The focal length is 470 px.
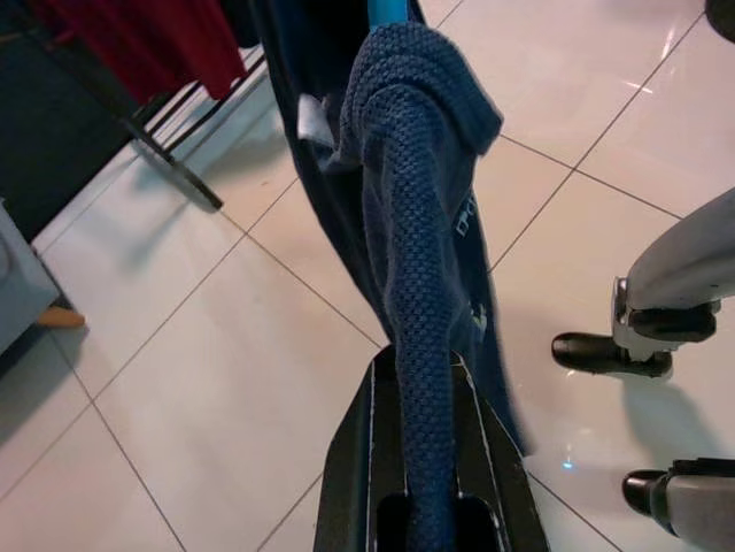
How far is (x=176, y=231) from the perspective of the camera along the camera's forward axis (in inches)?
47.31

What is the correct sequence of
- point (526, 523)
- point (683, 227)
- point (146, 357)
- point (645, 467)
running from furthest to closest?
point (146, 357)
point (645, 467)
point (683, 227)
point (526, 523)

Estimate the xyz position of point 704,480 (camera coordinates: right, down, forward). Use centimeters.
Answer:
(33.2, 20.0, 45.2)

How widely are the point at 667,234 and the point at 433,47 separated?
50.9 centimetres

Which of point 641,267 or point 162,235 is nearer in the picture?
point 641,267

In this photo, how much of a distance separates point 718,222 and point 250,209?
3.194 ft

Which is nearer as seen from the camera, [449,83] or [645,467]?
[449,83]

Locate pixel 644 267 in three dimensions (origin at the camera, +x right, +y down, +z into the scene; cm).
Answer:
(31.5, -1.1, 52.4)

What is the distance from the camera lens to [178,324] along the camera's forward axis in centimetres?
108.6

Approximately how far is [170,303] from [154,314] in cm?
4.8

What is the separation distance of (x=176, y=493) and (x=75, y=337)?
1.652ft

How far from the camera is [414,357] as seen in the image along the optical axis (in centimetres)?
7.2

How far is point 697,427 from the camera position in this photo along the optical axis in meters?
0.744

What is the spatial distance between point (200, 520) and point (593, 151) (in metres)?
1.107

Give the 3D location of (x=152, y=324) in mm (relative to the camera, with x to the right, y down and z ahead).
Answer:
(-515, 114, 1107)

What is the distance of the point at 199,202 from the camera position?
121.5cm

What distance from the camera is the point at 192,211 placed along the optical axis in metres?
1.213

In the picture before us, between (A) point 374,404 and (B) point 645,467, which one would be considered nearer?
(A) point 374,404

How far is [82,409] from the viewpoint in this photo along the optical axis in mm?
1071

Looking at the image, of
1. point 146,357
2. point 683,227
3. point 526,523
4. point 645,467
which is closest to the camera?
point 526,523

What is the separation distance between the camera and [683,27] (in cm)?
104.5

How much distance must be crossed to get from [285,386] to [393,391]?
0.910 metres

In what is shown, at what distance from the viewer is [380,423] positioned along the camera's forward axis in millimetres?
76
